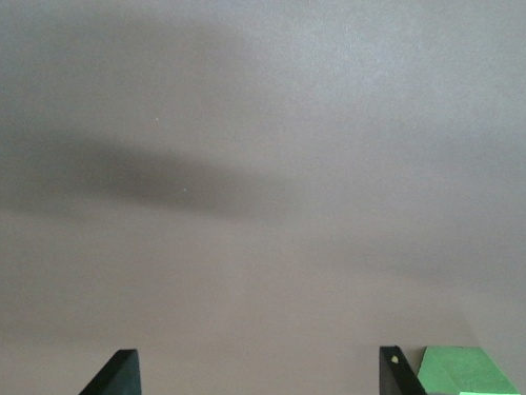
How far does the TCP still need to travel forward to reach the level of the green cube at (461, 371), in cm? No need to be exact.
About 19 centimeters
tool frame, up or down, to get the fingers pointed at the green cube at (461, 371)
Down
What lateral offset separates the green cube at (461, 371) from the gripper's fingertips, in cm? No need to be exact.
17 centimeters to the right
